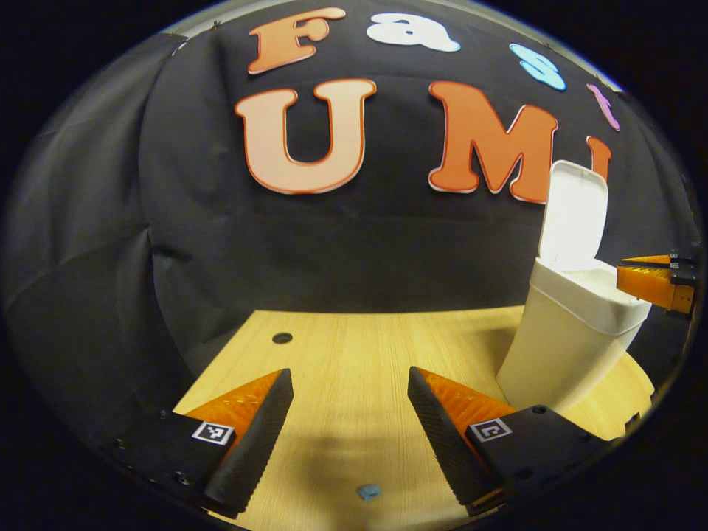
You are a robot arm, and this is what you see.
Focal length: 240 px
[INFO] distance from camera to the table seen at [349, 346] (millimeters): 458
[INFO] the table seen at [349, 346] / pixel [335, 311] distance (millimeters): 143
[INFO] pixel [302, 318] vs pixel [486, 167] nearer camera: pixel [486, 167]
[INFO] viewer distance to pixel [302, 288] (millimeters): 554
